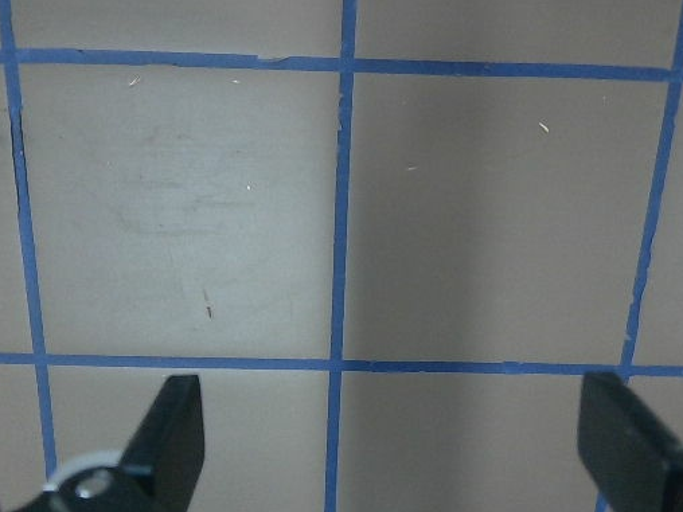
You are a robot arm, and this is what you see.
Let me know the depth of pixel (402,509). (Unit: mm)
565 millimetres
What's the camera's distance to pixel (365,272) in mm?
497 millimetres
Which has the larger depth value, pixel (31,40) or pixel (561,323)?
pixel (561,323)
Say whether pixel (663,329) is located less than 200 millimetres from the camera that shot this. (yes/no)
no
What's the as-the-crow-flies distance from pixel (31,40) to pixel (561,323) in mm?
454 millimetres
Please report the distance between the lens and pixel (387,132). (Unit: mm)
464 millimetres
